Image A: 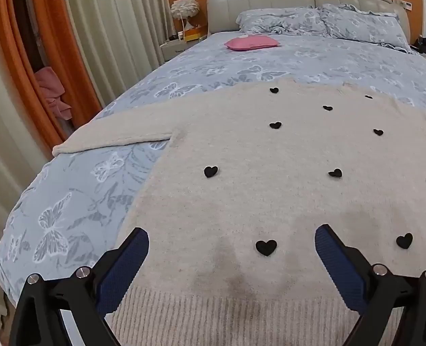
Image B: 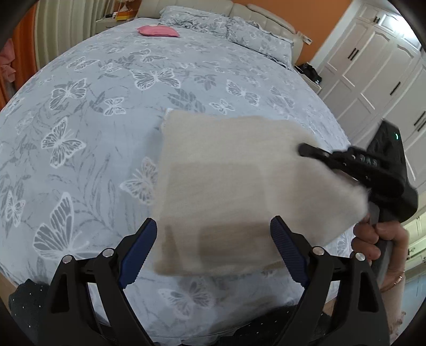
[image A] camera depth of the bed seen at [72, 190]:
31.7 centimetres
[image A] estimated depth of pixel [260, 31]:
111.7 centimetres
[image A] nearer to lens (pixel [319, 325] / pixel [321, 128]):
pixel [319, 325]
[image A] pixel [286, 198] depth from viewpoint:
22.0 centimetres
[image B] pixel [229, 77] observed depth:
54.0 centimetres
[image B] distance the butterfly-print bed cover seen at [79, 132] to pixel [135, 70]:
28.0 centimetres
